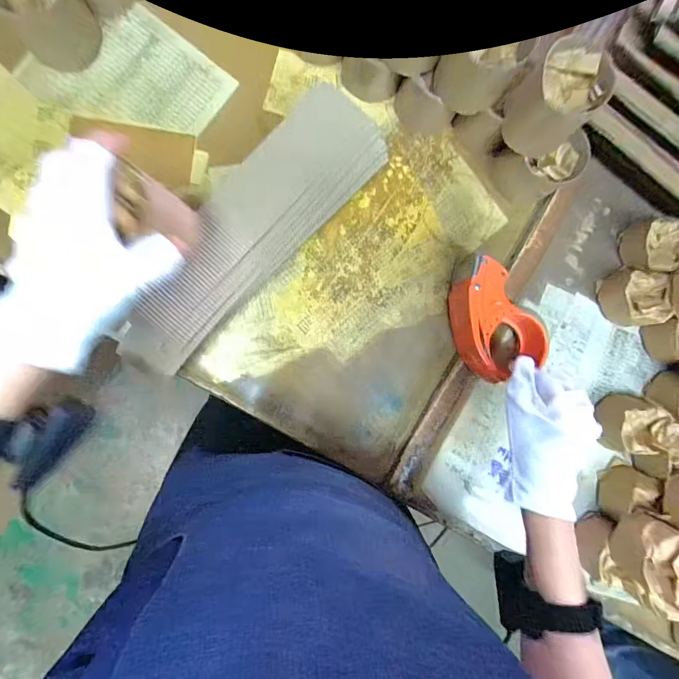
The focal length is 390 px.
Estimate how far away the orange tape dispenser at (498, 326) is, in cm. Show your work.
Edge pixels: (466, 257), (540, 366)
Physical span ≈ 16.3 cm
Span in the image = sqrt((540 - 466)^2 + (366 - 257)^2) = 132 px
Distance from the camera = focal length * physical span / span in the image = 390 * 16.3 / 132 = 48.2 cm
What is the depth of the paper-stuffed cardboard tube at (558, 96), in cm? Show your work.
Edge pixels: (606, 51), (514, 152)
Physical span ≈ 14.5 cm
Span in the image = sqrt((606 - 514)^2 + (152 - 51)^2) = 137 px
Distance from the camera = focal length * physical span / span in the image = 390 * 14.5 / 137 = 41.3 cm
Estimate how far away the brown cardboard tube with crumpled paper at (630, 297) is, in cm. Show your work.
Edge pixels: (595, 297), (670, 297)
Physical span ≈ 9.8 cm
Span in the image = 670 - 595 = 75 px
Distance from the camera = focal length * physical span / span in the image = 390 * 9.8 / 75 = 51.0 cm
